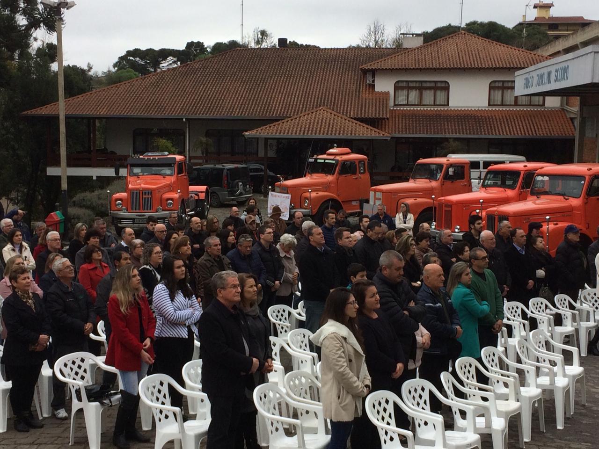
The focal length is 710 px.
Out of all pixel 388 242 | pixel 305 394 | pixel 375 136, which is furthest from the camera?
pixel 375 136

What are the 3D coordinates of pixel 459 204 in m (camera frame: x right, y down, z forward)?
(3.64, -0.46, 16.25)

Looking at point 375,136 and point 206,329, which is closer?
point 206,329

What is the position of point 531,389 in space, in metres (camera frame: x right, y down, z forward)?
(2.26, 1.61, 6.95)

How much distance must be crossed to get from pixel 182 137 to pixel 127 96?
10.2 ft

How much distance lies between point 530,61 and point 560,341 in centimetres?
2505

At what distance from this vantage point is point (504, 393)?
22.3 feet

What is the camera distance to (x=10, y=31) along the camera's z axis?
3466 centimetres

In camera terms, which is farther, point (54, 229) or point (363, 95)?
point (363, 95)

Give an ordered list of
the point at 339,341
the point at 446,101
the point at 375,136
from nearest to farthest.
1. the point at 339,341
2. the point at 375,136
3. the point at 446,101

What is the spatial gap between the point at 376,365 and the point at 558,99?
29.2 meters

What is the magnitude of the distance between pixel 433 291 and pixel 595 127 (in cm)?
1826

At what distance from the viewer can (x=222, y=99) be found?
108 feet

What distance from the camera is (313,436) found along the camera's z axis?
5648 mm

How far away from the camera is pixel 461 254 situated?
8695 mm

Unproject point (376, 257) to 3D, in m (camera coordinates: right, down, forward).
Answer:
(0.99, 0.42, 9.23)

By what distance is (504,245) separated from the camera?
33.8ft

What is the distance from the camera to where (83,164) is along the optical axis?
103ft

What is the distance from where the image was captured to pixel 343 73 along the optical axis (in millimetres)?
35906

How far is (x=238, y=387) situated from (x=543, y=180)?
36.7ft

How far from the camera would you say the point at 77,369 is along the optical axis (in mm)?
6797

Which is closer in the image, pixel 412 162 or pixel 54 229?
pixel 54 229

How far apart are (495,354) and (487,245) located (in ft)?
6.68
